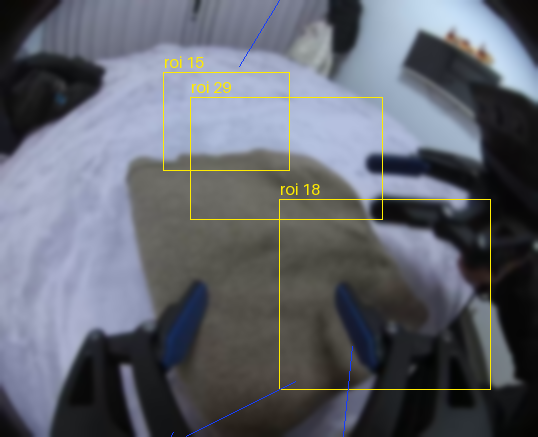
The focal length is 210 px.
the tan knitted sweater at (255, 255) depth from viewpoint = 14.8 centimeters
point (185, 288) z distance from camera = 12.0 centimeters
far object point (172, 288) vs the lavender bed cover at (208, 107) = the lavender bed cover at (208, 107)
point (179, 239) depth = 14.1 centimeters
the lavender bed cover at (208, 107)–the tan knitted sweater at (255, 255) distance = 36.2 centimeters
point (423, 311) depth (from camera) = 14.2 centimeters
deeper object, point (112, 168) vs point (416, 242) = point (416, 242)
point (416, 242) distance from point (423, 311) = 14.3 centimeters
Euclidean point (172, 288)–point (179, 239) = 3.9 centimeters
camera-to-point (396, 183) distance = 34.1 centimeters
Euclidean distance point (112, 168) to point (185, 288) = 22.3 centimeters
